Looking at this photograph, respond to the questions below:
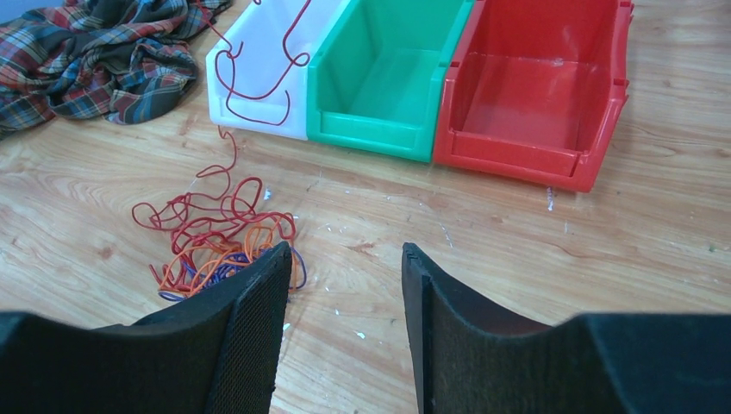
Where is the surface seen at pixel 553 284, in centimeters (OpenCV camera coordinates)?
(13.8, 5.7, 26.5)

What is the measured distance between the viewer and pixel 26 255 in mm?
389

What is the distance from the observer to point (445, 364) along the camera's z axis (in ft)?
0.240

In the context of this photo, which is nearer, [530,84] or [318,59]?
[318,59]

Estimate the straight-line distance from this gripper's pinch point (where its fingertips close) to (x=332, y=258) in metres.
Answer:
0.167

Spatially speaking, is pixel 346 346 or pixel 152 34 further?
pixel 152 34

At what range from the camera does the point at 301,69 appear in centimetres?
33.0

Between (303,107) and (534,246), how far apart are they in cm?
22.9

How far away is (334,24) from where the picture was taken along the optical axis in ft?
1.155

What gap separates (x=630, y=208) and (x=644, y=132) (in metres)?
0.080

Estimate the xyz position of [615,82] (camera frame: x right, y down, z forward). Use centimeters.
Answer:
(17.4, -8.4, 25.2)

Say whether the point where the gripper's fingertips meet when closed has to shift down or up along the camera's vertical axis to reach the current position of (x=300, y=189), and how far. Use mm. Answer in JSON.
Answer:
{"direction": "up", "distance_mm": 34}

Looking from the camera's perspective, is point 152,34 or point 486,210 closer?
point 486,210

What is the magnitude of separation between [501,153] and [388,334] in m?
0.162

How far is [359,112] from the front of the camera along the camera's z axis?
0.392 meters

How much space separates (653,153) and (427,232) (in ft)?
0.647

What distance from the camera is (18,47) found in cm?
45.2

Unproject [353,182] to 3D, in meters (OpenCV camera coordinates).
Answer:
(-0.009, -0.021, 0.349)

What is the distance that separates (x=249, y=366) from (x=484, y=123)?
318mm

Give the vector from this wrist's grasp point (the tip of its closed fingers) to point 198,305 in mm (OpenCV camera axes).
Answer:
(-31, 4, -65)

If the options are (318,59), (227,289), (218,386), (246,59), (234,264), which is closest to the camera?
(218,386)

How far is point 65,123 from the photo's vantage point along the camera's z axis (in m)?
0.502

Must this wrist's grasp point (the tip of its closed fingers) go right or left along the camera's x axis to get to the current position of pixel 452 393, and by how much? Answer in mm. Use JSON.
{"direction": "right", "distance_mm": 23}

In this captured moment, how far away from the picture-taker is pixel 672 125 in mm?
312

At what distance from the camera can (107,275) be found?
35.3 centimetres

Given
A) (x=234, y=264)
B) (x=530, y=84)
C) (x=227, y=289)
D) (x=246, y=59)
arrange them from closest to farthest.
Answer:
(x=227, y=289) → (x=234, y=264) → (x=530, y=84) → (x=246, y=59)

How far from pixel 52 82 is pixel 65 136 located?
6.9 cm
